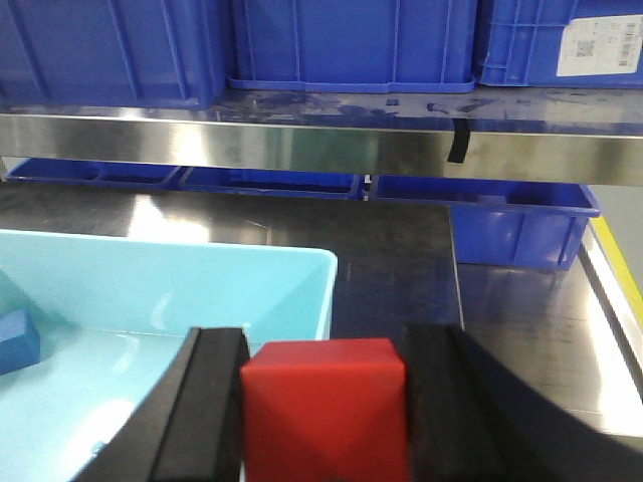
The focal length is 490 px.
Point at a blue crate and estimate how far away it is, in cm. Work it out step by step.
Pixel: (329, 45)
Edges: (237, 46), (472, 46)
Size in the image = 472 - 237 = 235 px
Actual size ≈ 32.4 cm
Distance from the camera = focal length · actual size / size in the image = 490 · 32.4 / 235 = 67.6 cm
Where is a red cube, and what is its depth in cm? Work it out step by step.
Pixel: (325, 421)
Edges: (245, 415), (404, 409)
Size in the image = √((404 - 245)² + (415 - 409)²) = 159 px
Actual size ≈ 3.1 cm
Distance from the camera = focal length · actual size / size in the image = 490 · 3.1 / 159 = 9.6 cm
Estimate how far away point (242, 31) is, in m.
0.693
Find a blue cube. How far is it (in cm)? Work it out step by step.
Pixel: (18, 333)
Edges: (20, 309), (20, 368)
Size in the image = 368 - 309 = 59 px
Actual size ≈ 4.8 cm
Distance from the camera = focal length · actual size / size in the image = 490 · 4.8 / 59 = 39.9 cm
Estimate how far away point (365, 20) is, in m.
0.664
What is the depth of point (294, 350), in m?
0.106
